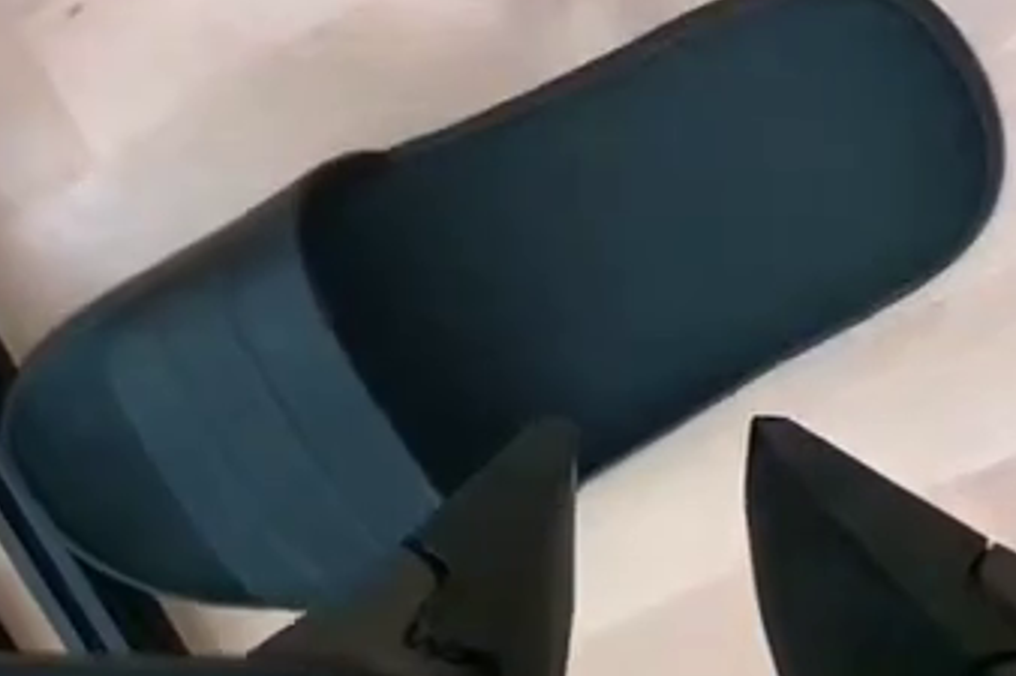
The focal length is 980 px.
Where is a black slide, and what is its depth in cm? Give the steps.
Location: (578, 259)
Edges: (50, 510), (982, 76)
Span in pixels = √((982 − 50)² + (510 − 76)²) = 1028 px
Actual span ≈ 25.9 cm
Distance = focal length × actual span ÷ span in pixels = 980 × 25.9 ÷ 1028 = 24.7 cm
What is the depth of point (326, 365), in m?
0.201
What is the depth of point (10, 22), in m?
0.271
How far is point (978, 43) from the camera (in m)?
0.243
